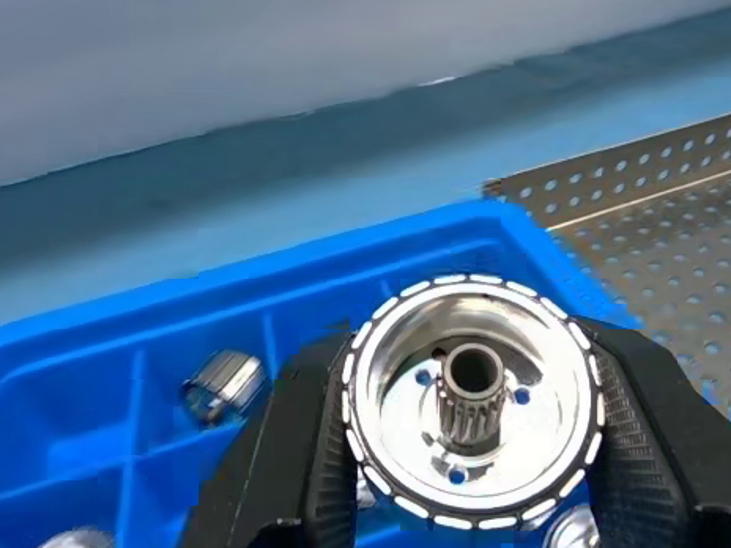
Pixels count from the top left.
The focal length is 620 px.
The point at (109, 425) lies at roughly 255 mm from the camera.
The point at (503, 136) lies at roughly 455 mm from the camera.
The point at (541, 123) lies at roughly 462 mm from the camera.
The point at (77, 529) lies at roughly 207 mm from the camera.
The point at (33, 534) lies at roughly 209 mm from the camera.
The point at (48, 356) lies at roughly 242 mm from the camera.
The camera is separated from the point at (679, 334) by 274 mm.
